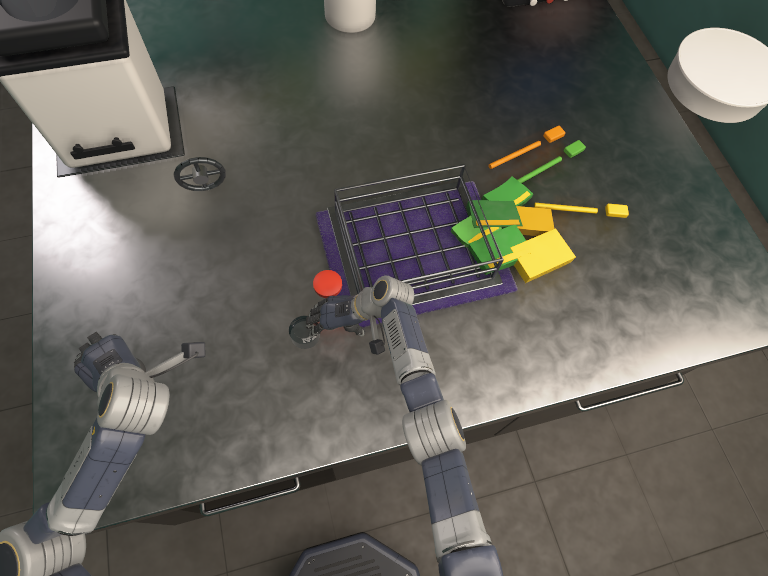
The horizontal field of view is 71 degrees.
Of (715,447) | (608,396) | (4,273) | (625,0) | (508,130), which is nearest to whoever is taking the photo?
(508,130)

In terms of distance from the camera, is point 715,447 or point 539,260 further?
point 715,447

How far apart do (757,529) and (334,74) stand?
2312 mm

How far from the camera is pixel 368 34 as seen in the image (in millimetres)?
1856

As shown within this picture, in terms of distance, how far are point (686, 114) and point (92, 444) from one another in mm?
3289

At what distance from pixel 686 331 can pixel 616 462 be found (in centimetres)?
94.2

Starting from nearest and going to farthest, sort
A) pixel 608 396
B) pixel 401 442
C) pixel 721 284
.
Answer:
1. pixel 401 442
2. pixel 721 284
3. pixel 608 396

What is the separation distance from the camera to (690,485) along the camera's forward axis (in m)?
2.145

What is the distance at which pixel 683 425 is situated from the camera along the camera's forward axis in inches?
88.41

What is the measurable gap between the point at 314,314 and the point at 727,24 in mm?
2717

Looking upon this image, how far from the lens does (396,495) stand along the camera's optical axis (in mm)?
2076

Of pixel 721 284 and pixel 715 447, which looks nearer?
pixel 721 284

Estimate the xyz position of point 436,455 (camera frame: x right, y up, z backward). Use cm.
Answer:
(8.7, -27.7, -89.3)

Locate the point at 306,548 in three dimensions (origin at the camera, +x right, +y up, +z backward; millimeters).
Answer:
(-264, -889, -1842)

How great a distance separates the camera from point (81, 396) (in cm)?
129.2

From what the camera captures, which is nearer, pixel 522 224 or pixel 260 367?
pixel 260 367

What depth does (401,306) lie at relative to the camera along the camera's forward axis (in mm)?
1046

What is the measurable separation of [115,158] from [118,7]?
41.1 centimetres

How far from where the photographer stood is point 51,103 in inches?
52.61

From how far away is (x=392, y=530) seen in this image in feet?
6.639

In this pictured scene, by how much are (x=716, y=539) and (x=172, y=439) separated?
2.032m

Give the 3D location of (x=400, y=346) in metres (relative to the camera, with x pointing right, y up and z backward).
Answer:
(0.030, -0.108, -0.996)

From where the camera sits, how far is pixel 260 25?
6.066 feet
